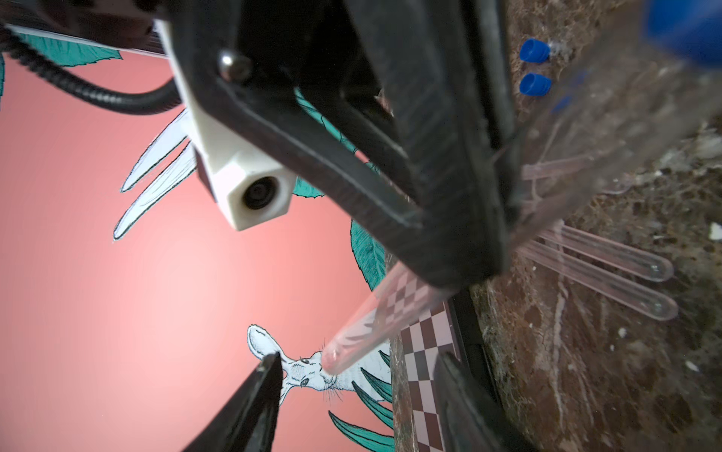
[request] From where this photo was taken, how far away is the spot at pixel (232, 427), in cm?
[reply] 6.1
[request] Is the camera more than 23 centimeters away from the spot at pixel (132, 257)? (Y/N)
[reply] Y
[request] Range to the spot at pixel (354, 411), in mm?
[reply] 496
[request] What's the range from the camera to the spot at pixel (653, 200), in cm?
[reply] 15.0
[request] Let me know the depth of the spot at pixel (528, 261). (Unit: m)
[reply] 0.225
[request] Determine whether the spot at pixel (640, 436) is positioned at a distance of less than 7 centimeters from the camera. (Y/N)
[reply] N
